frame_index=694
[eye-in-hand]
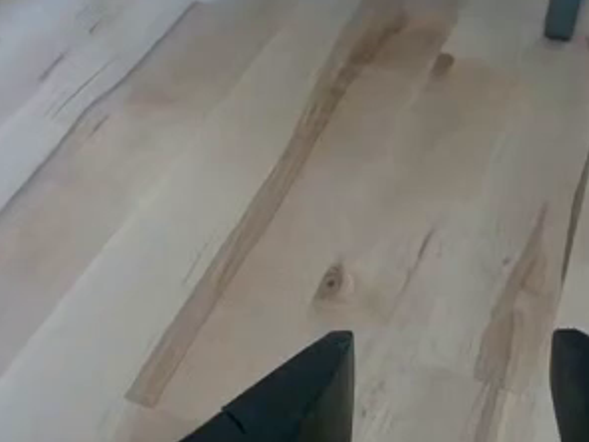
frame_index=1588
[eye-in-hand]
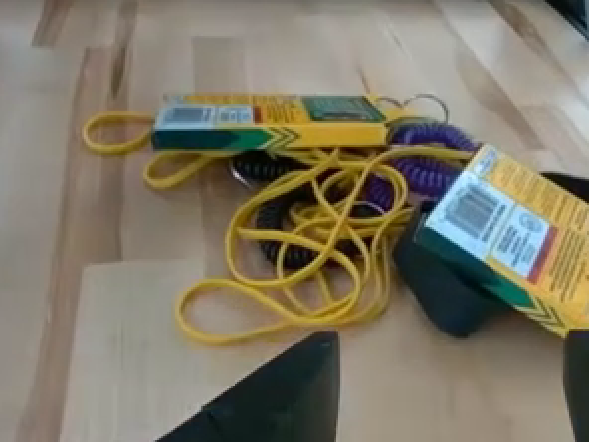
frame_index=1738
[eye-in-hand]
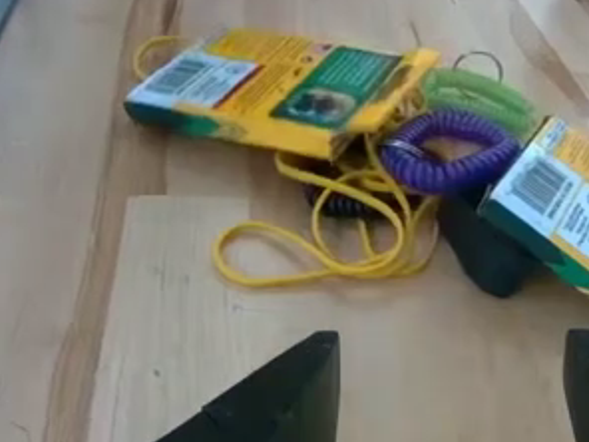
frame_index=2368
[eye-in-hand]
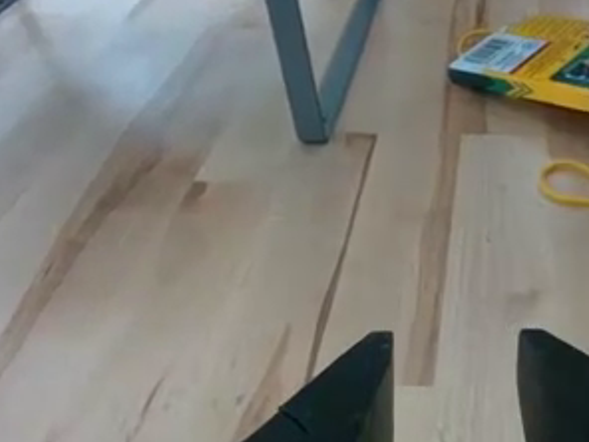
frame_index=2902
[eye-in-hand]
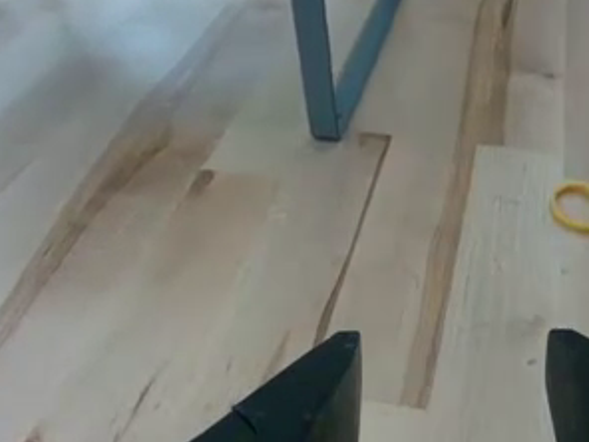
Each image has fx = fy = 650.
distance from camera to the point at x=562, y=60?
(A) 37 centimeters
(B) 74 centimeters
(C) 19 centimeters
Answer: A
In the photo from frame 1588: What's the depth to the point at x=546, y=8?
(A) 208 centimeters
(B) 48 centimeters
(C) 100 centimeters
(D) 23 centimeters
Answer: B
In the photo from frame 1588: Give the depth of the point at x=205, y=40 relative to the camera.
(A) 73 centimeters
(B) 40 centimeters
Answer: B
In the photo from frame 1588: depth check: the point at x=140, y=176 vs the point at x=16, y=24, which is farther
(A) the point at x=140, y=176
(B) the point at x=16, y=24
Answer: B
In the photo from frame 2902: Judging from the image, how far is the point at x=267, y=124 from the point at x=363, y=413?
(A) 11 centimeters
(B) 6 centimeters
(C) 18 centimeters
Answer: C
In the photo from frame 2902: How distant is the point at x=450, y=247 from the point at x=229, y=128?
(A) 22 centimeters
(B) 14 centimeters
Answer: B
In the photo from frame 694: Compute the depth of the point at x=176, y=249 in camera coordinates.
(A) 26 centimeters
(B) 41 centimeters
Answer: A
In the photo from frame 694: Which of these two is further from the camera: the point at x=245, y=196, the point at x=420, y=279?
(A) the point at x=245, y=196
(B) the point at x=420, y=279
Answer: A
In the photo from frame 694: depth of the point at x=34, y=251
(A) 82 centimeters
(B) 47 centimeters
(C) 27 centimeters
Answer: C
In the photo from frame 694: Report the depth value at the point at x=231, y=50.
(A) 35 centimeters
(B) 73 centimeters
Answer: A
